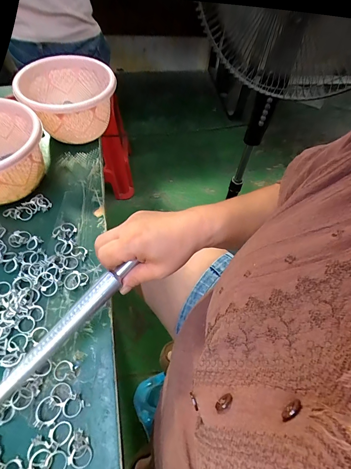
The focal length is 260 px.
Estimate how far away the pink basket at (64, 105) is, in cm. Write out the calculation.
Opposite edges: (11, 86), (116, 86)
True size ≈ 17.1 cm
Apparent size = 116 − 11 = 105 px
Depth = focal length × true size / apparent size = 260 × 17.1 / 105 = 42.3 cm
